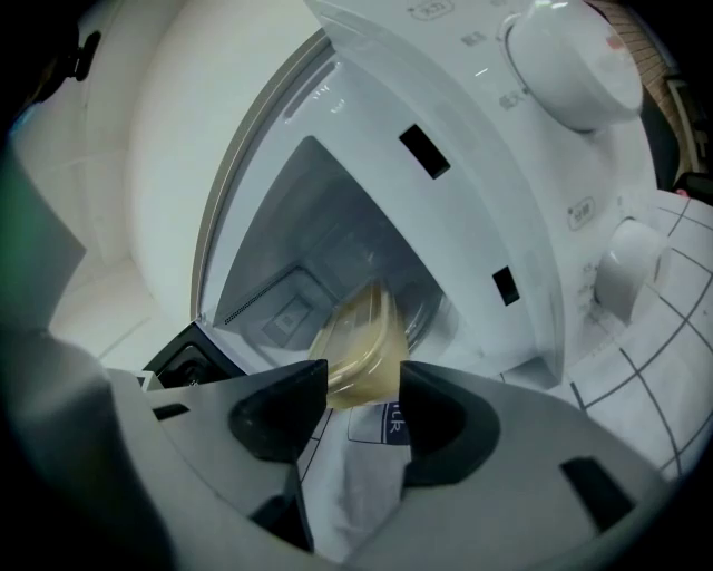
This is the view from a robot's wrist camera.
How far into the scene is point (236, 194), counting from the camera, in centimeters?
About 8.8cm.
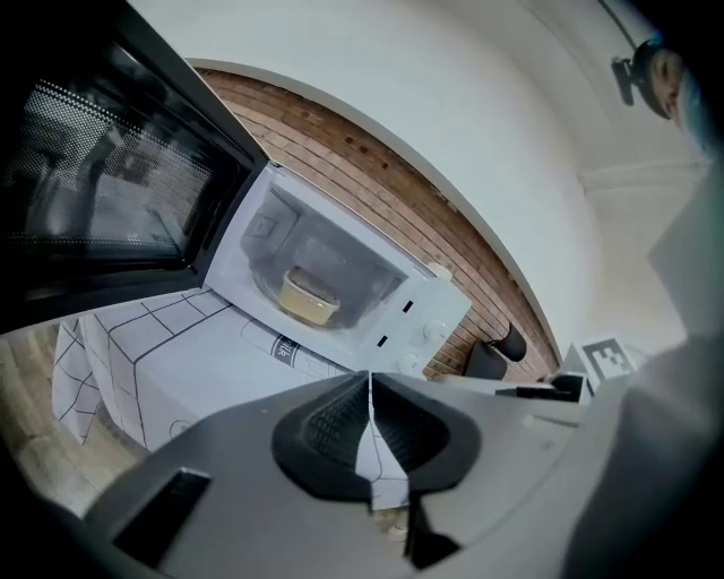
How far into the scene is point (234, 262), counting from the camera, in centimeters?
About 27.0cm.
